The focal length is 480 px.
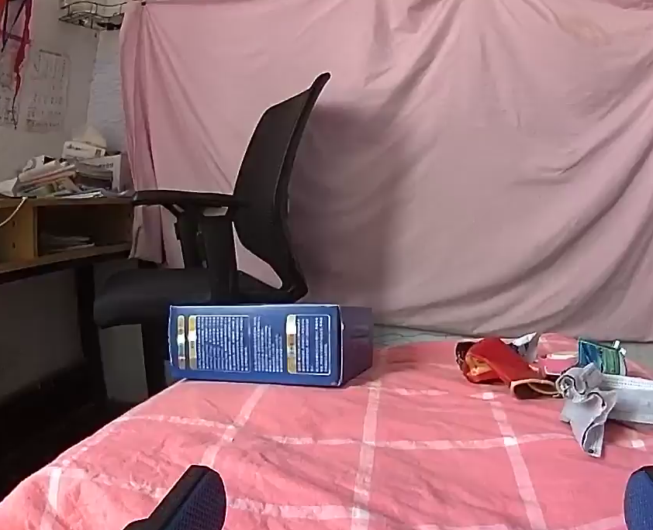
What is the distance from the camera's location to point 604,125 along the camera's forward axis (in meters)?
1.161

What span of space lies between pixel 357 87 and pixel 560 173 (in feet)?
2.019

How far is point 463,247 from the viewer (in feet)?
4.166

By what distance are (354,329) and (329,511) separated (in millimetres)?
249

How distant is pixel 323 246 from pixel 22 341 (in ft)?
3.283

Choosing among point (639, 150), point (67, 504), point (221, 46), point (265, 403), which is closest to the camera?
point (67, 504)

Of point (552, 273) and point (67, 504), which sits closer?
point (67, 504)

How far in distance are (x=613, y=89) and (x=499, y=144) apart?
399mm

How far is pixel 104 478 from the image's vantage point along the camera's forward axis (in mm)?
259

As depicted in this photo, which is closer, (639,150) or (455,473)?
(455,473)

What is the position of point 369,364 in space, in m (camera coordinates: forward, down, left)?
(0.524, 0.111, -0.047)

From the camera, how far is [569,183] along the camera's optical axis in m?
1.189

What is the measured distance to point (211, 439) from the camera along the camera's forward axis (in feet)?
1.049

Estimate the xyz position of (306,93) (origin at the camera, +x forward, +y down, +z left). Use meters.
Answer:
(0.989, -0.371, 0.054)

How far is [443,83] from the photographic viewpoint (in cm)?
125.3

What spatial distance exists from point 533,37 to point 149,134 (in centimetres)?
117.9

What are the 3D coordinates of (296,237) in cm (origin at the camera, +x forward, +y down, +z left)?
(136.2, -7.9, 8.6)

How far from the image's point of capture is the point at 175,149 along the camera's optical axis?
1.396 m

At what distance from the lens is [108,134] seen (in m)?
1.457

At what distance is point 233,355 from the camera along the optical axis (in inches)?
17.79

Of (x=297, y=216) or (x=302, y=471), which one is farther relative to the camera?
(x=297, y=216)

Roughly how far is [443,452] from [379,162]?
1084mm

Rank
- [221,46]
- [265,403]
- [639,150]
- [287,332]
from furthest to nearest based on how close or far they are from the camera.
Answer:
[221,46] > [639,150] > [287,332] > [265,403]
